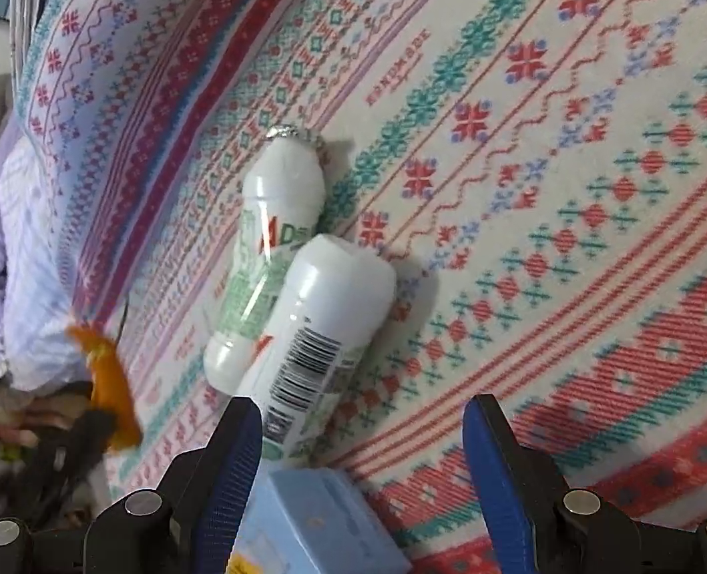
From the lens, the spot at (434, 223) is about 16.4 centimeters away.
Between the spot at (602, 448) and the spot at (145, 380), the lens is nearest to the spot at (602, 448).
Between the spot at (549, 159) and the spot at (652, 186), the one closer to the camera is the spot at (652, 186).
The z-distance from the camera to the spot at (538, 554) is 6.5 centimeters.
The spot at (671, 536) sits 6.4 centimeters from the camera.
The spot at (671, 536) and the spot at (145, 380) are 41.3 centimeters apart.
